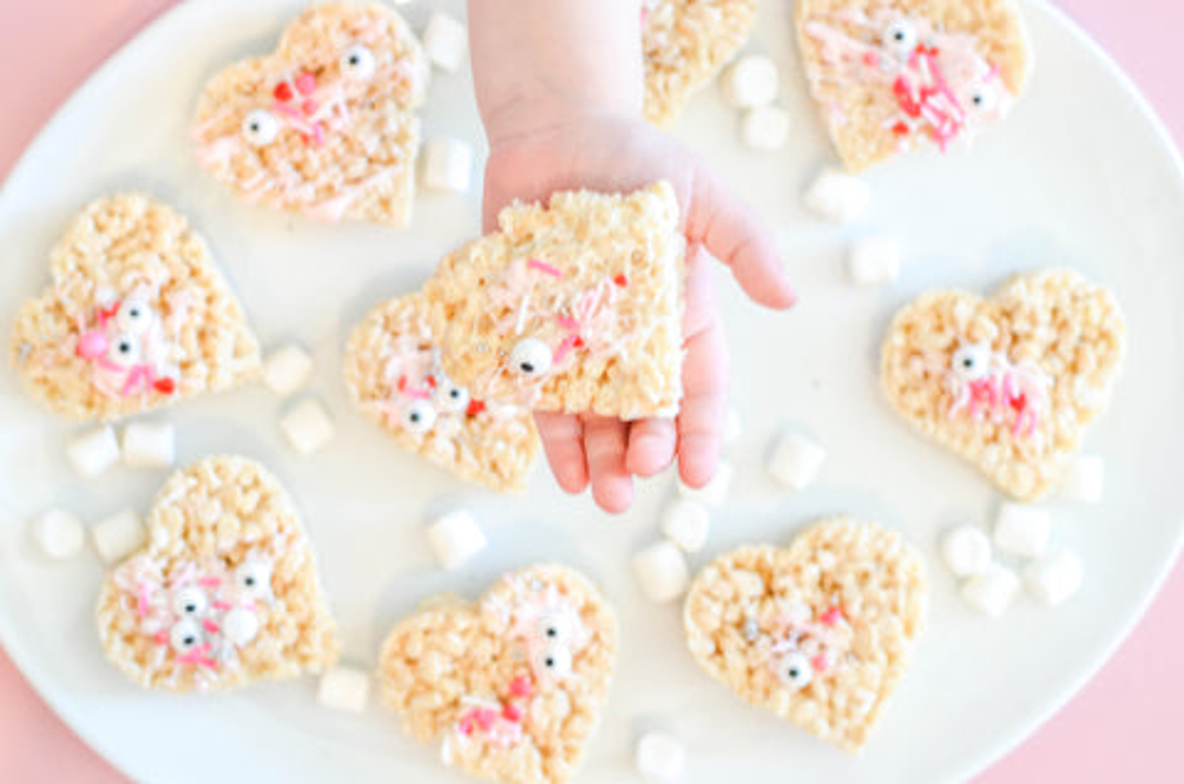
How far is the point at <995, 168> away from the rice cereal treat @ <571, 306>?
Approx. 0.198 metres.
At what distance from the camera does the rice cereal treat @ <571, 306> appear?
Approx. 0.510 metres.
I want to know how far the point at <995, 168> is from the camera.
Approx. 0.644 metres.
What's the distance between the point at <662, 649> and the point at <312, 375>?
Approx. 0.144 metres.
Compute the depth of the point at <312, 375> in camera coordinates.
Approx. 0.633 metres.
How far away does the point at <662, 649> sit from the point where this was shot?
Approx. 0.638 metres.
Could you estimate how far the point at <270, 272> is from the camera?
Approx. 0.633 metres.
